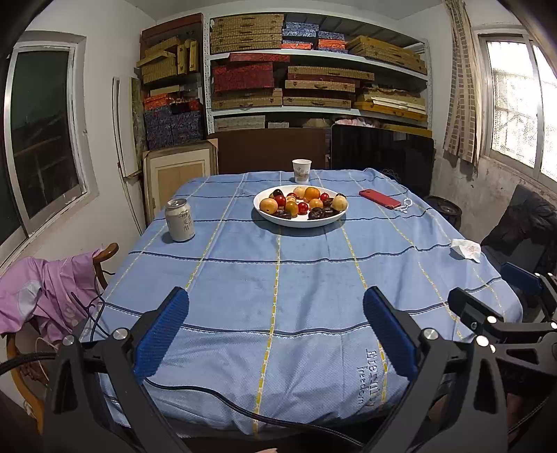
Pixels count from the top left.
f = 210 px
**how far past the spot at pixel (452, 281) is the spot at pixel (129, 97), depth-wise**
about 82.7 cm

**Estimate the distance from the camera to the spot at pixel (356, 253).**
about 42.5 cm

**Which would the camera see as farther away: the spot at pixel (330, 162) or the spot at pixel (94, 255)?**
the spot at pixel (330, 162)

